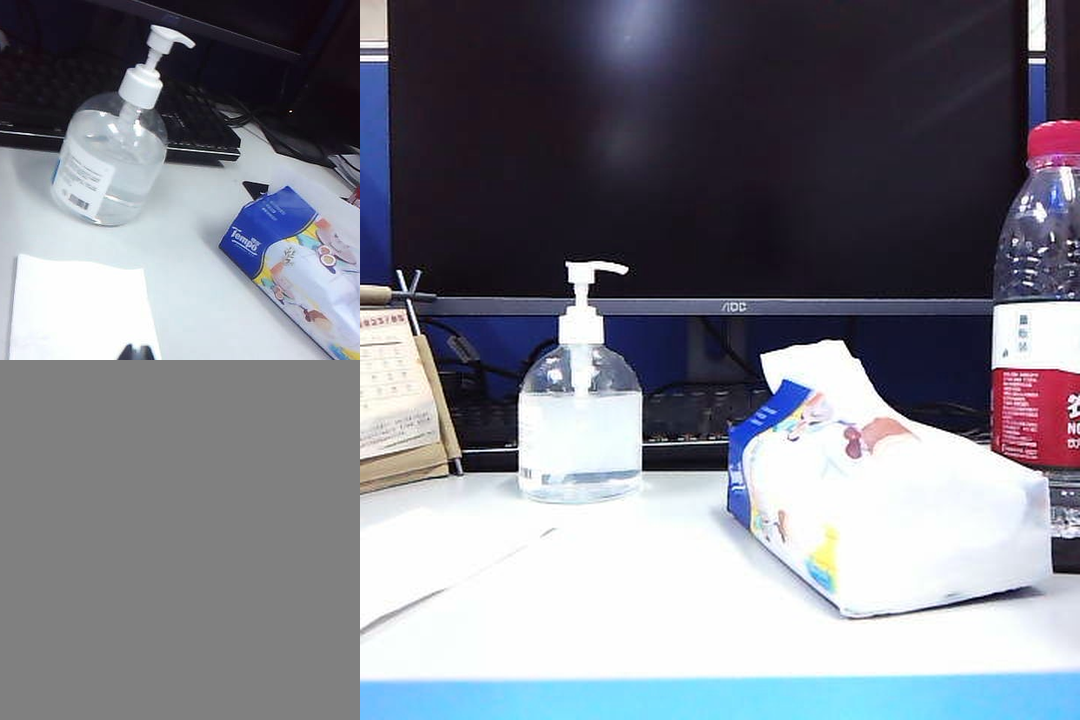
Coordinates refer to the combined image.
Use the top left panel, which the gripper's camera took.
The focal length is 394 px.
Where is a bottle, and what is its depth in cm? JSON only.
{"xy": [109, 163], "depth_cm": 30.3}
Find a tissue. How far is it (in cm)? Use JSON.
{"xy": [77, 324], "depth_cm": 25.9}
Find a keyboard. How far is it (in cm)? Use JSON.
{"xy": [65, 89], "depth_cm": 43.0}
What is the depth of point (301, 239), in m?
0.339
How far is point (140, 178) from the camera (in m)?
0.324
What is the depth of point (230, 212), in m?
0.452
